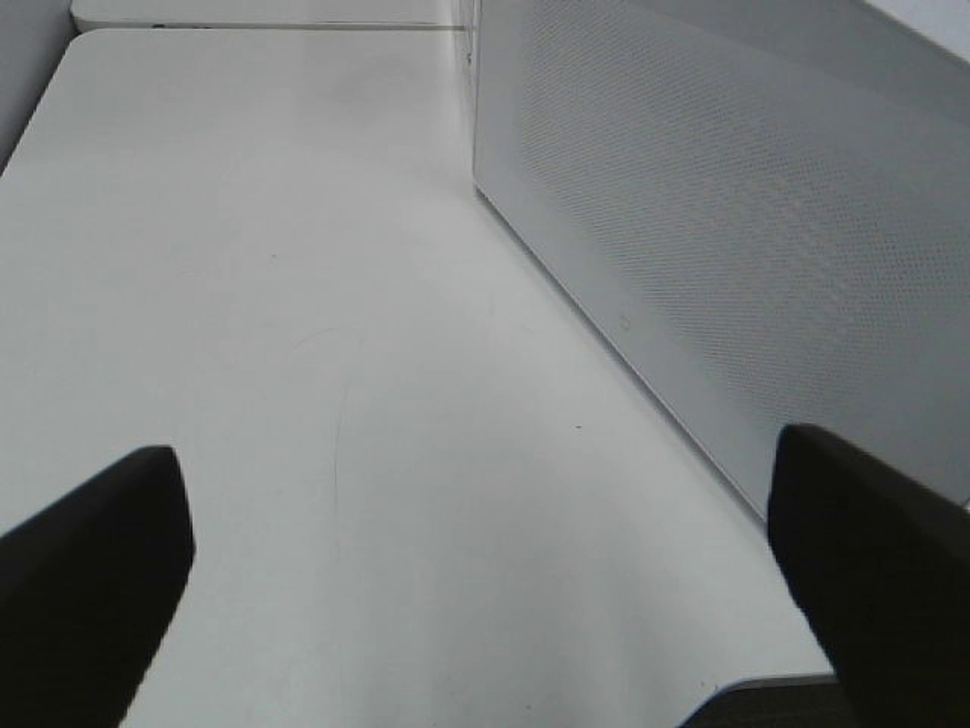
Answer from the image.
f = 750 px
> On which side, left or right, of the fingers is the oven located at (728, 229)?
1. left
2. right
2.
> How far forward is the oven located at (728, 229), measured from the fingertips along where the gripper points?
1. 5.2 in
2. 8.3 in
3. 13.4 in
4. 3.2 in
2.
